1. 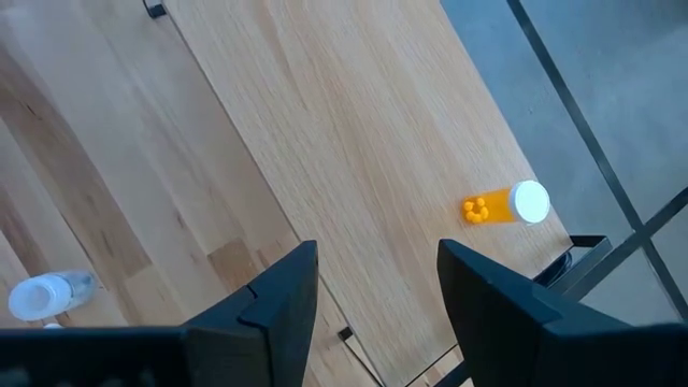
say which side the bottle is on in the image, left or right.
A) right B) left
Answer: B)
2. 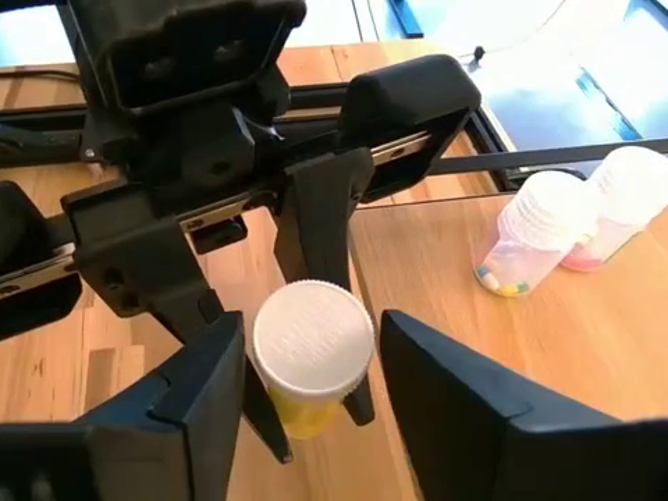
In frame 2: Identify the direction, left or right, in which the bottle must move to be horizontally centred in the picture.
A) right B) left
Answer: B)
